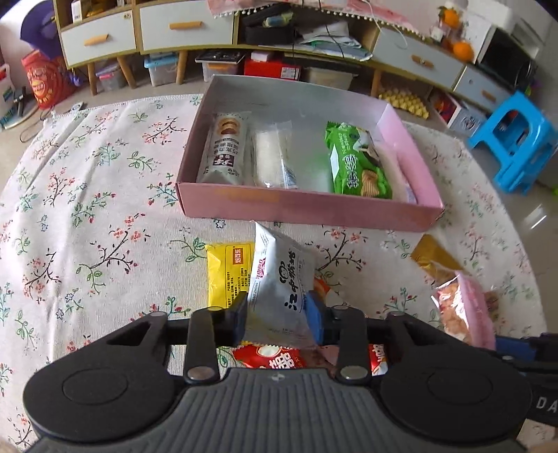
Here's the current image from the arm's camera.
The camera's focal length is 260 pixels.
Looking through the camera, the spot at pixel <87, 160> is about 0.235m away.
The camera is separated from the spot at pixel <136, 74> by 0.845m.
Between the spot at pixel <307, 256> and the spot at pixel <332, 323>, the one that comes first in depth is the spot at pixel <332, 323>.
From where the picture was taken, the spot at pixel <382, 130> is about 0.327m away.
